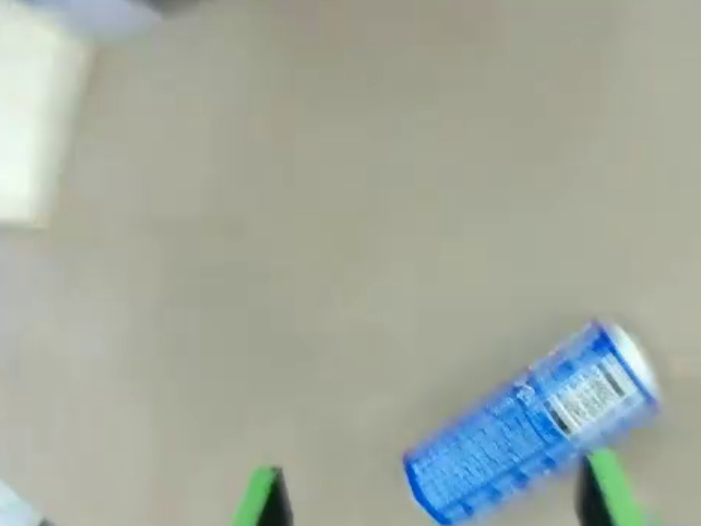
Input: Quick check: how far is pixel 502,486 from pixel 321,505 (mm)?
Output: 165 mm
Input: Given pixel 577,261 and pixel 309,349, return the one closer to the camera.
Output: pixel 577,261
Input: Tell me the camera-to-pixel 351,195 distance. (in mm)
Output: 351 mm
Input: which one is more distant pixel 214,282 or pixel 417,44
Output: pixel 214,282
